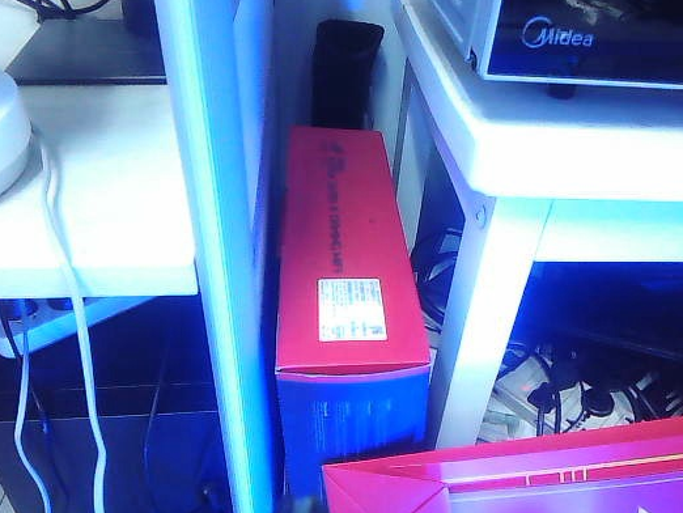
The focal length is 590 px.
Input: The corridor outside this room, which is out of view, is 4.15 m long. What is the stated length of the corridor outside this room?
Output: The stated length of the corridor is 4.15 m.
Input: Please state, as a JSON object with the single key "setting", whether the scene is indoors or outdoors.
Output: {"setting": "indoors"}
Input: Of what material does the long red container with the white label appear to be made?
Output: Printed cardboard
Input: For this image, determine the depth of pixel [490, 168].
Output: Approximately 32.7 centimetres.
Input: So how far away from us is the red box at [348, 251] in this picture?
Output: Estimated at 52.6 centimetres.
Input: Work out which of pixel [109, 173] and pixel [580, 152] is closer to the camera.
Output: Should be pixel [580, 152].
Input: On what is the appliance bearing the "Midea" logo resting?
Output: The appliance bearing the "Midea" logo is resting on a white table.
